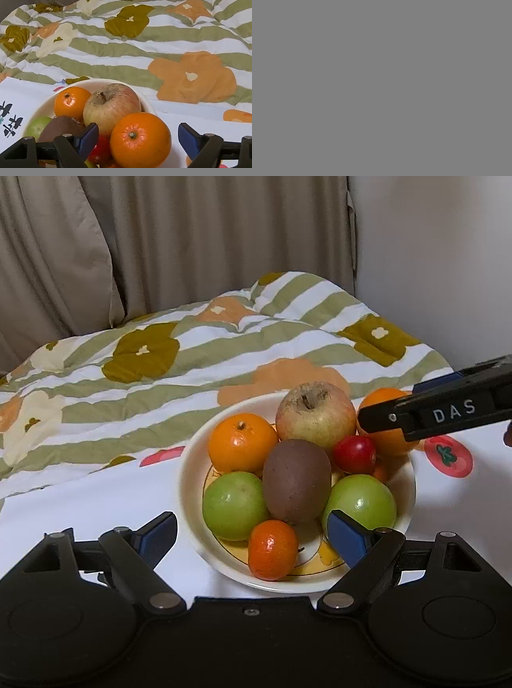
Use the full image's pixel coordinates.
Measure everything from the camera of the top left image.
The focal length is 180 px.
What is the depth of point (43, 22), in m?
1.10
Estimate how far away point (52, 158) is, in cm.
8.2
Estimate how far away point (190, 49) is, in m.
0.62
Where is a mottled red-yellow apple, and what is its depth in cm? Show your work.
Location: (112, 109)
Endpoints: (91, 122), (133, 90)
Size in the image = sqrt((133 - 91)^2 + (122 - 90)^2) = 53 px
Actual size: about 6.1 cm
Distance = focal length * actual size / size in the image = 180 * 6.1 / 53 = 20.7 cm
